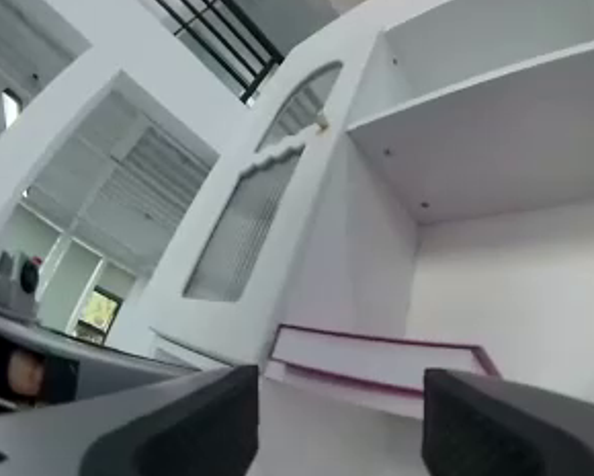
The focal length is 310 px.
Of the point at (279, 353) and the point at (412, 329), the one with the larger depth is the point at (412, 329).
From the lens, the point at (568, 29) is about 337 millimetres away.
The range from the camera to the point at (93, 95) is 1486 millimetres.
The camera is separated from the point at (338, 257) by 358 millimetres.
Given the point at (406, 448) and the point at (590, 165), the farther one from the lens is the point at (406, 448).
